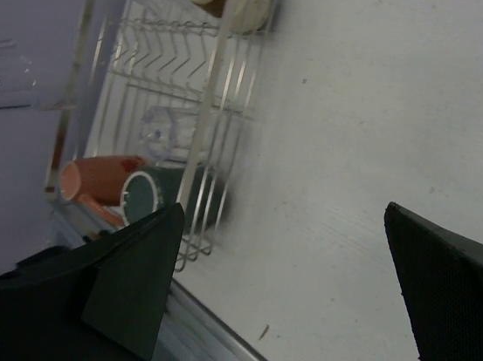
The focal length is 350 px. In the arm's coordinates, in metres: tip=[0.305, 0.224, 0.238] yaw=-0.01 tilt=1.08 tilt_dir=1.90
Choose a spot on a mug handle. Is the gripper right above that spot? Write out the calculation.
Mug handle: at (113, 219)
Spot straight below the gripper: (405, 196)
Offset right in the image ~ -0.367 m
Offset up in the image ~ -0.033 m
Image right, in the arm's axes = (cos(yaw), sin(yaw)) = (cos(-0.01), sin(-0.01)) = (1.000, -0.010)
Image up, in the arm's axes = (-sin(yaw), cos(yaw)) = (0.010, 1.000)
Move = offset right * image right + offset up * image up = -0.367 * (1.000, -0.010) + (-0.033) * (0.010, 1.000) = (-0.367, -0.029) m
Goal = tip + move = (0.305, 0.224) + (-0.367, -0.029) = (-0.062, 0.195) m
Length of the move = sqrt((-0.367)**2 + (-0.029)**2) = 0.368 m
Lined up (within 0.02 m)? 0.368 >= 0.02, so no
